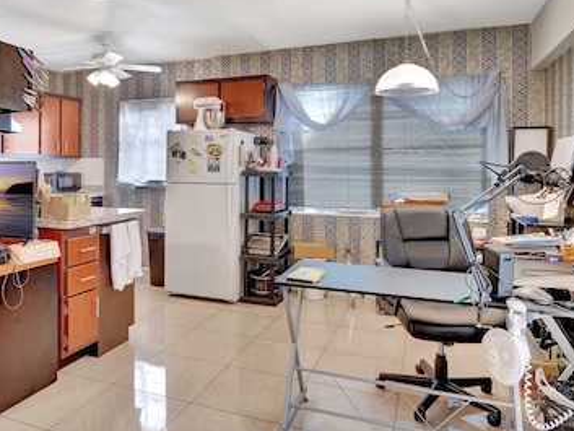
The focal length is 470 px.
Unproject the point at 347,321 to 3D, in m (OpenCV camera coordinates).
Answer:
(0.51, 0.92, 4.37)

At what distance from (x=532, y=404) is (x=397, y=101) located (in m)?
3.19

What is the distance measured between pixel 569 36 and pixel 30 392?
13.8 ft

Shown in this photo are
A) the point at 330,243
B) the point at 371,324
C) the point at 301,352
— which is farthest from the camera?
the point at 330,243

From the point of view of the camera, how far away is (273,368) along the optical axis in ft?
10.8

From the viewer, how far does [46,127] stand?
5360mm

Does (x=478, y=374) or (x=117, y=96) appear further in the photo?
(x=117, y=96)

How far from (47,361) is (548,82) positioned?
4.71 m

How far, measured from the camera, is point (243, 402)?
111 inches

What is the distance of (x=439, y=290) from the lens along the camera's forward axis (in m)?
2.43

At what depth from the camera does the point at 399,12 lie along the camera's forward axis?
3.97 meters

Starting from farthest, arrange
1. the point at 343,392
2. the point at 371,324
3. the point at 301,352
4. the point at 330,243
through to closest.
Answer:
the point at 330,243
the point at 371,324
the point at 301,352
the point at 343,392

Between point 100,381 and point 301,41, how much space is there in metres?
3.74

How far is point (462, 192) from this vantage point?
4.92 meters

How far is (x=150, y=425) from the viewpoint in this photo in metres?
2.50

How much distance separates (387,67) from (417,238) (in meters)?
2.38

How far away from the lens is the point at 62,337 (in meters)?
3.00

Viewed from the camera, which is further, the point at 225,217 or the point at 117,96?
the point at 117,96

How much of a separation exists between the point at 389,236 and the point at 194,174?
222 cm

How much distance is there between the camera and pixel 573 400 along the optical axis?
7.68 feet

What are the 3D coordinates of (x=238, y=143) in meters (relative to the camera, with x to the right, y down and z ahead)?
(-0.50, -0.73, 4.58)

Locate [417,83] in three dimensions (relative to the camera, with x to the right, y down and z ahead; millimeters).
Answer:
(914, -956, 3384)

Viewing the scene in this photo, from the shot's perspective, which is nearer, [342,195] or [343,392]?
[343,392]
